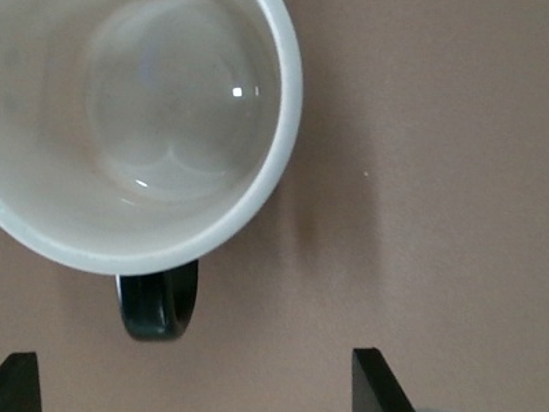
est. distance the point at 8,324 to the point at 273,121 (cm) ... 14.6
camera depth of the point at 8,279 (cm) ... 22.6
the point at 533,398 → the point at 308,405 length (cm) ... 9.3
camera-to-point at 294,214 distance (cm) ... 22.3
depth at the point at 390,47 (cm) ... 21.2
